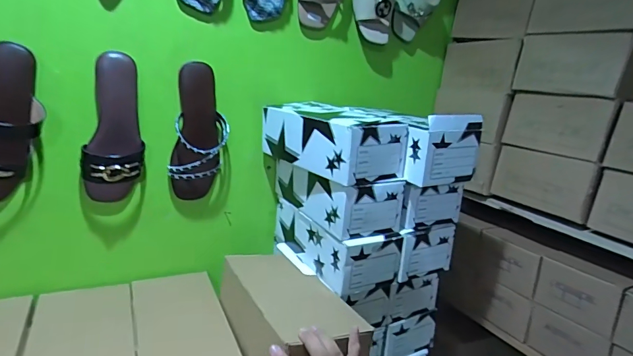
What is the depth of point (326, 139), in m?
0.661
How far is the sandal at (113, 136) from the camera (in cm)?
65.1
